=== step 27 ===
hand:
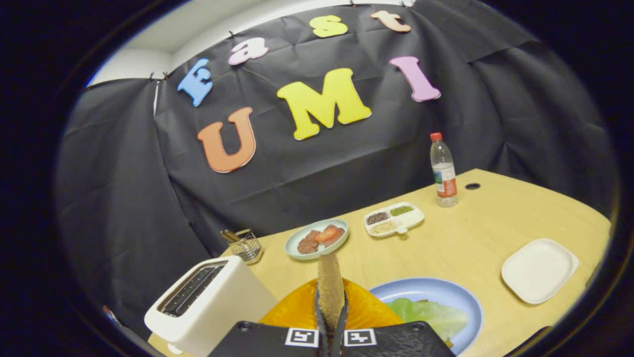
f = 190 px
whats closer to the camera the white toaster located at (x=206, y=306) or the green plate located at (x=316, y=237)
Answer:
the white toaster
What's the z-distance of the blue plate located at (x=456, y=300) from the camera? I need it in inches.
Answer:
5.8 inches
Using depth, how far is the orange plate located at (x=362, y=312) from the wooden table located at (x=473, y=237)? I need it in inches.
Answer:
14.7 inches
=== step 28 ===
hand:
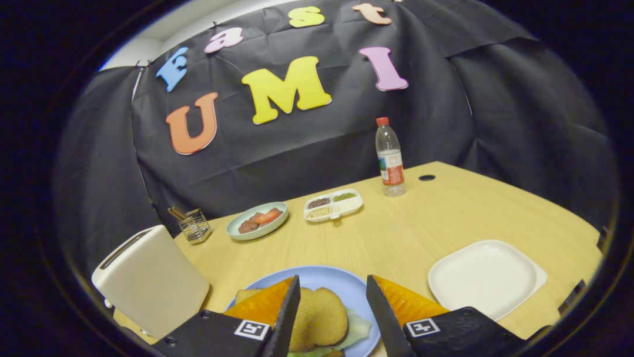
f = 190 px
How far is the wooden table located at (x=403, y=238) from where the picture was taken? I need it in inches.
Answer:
11.9 inches
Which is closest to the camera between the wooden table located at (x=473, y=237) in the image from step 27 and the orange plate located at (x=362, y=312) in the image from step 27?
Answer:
the orange plate
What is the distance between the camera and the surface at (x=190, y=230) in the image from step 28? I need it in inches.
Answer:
20.2 inches
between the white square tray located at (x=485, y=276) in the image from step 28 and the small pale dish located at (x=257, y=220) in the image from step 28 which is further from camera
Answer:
the small pale dish
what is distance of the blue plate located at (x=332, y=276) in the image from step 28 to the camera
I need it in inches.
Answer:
9.1 inches
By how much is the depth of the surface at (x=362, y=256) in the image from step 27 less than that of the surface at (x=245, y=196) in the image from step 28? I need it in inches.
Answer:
18.1 inches
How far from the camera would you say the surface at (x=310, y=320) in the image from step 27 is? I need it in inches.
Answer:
2.8 inches
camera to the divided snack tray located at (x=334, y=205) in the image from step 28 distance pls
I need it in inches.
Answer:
20.8 inches
